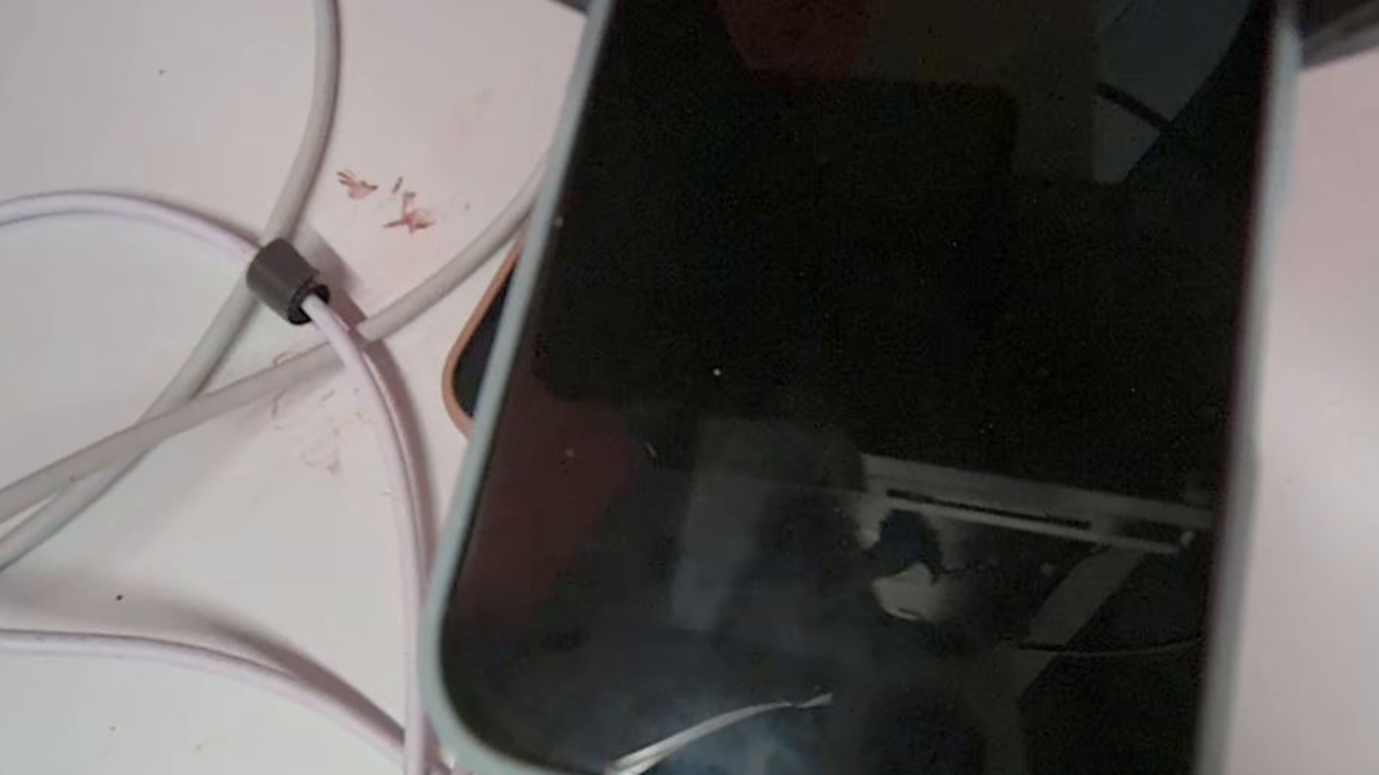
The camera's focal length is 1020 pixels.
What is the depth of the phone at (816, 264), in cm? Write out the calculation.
Physical size ≈ 7.2 cm
Edge pixels: (532, 228), (1253, 320)
Size in the image = √((1253 − 532)² + (320 − 228)²) = 727 px
Depth = focal length × physical size / size in the image = 1020 × 7.2 / 727 = 10.1 cm
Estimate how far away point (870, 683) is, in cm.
9.1
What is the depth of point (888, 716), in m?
0.089
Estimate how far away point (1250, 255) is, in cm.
9.6
